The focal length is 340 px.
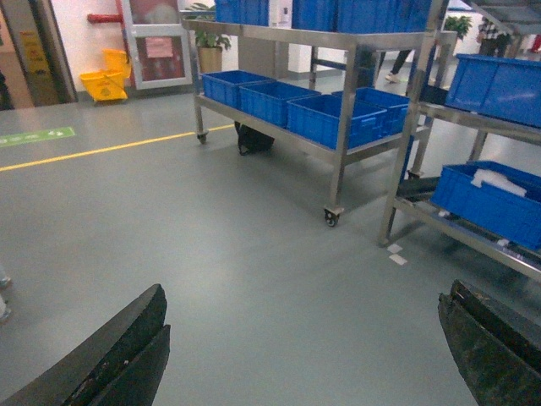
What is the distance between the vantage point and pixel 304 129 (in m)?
1.782

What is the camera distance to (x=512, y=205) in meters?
1.233

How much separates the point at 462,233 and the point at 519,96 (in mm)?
500

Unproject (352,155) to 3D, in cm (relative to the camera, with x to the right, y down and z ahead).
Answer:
(34.4, -27.2, 161.4)

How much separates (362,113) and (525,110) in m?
0.893

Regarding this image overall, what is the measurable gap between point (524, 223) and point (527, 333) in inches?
54.35

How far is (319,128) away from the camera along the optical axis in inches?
66.61

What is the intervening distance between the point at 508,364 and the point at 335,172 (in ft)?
5.232

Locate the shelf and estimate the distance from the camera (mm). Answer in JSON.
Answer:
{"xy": [401, 154], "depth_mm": 1395}

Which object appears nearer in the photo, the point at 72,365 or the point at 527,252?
the point at 72,365

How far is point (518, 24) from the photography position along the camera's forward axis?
143.9 cm

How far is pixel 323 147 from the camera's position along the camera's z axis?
5.514ft

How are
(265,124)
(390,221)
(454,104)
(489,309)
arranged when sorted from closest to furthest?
(489,309)
(454,104)
(390,221)
(265,124)

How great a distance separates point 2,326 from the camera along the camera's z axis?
117.5cm

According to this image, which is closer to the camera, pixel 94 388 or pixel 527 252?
pixel 94 388

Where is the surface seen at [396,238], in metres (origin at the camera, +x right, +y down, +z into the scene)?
(0.582, 0.130, 1.693)

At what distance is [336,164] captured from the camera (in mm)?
1609

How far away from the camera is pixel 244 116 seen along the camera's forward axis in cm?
213.2
